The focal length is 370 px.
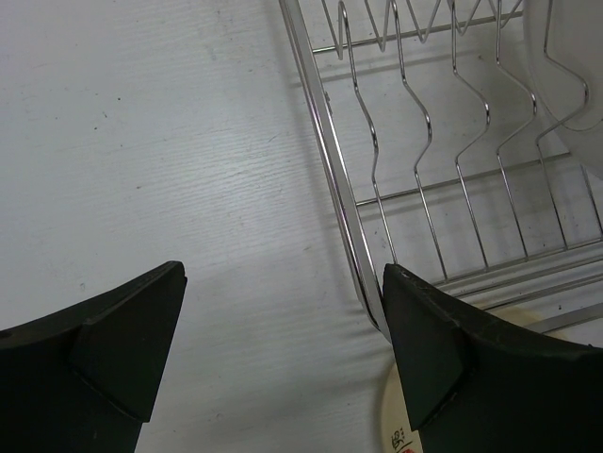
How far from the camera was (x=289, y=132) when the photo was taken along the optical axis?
0.267m

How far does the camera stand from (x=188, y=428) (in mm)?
239

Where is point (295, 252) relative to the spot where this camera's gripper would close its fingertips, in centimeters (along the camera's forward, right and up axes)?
(10.8, 0.6, 0.1)

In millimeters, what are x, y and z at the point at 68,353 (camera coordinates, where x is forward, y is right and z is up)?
(75, -46, -25)

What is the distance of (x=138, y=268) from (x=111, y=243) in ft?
0.083

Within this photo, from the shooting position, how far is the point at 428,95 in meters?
0.280

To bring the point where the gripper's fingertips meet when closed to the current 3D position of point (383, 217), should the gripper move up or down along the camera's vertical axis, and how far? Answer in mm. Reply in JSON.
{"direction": "up", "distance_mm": 26}

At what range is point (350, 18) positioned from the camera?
282 mm

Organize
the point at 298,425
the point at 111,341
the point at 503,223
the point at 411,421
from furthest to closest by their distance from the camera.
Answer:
the point at 503,223 > the point at 298,425 > the point at 411,421 > the point at 111,341

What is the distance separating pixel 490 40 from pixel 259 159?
0.208 metres

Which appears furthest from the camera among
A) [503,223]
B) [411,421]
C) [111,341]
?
[503,223]

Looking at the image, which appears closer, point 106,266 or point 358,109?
point 106,266

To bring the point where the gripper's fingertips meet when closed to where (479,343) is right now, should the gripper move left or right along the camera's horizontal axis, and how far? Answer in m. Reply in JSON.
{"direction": "right", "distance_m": 0.041}

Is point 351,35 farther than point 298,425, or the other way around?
point 351,35

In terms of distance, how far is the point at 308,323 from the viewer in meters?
0.253

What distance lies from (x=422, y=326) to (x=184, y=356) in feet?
0.612

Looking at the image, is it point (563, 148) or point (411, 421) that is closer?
point (411, 421)

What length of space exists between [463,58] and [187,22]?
0.212m

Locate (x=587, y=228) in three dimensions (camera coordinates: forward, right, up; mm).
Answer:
(277, 223, 1)

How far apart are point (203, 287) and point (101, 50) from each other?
0.185m

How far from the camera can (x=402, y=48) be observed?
0.283 metres

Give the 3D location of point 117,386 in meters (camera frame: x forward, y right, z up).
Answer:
(0.095, -0.046, -0.041)

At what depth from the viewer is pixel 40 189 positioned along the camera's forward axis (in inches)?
9.78

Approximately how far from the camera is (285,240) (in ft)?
0.846

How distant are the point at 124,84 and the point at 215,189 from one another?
0.328 ft

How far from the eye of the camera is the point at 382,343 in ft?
0.834

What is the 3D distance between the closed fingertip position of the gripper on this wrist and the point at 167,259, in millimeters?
129
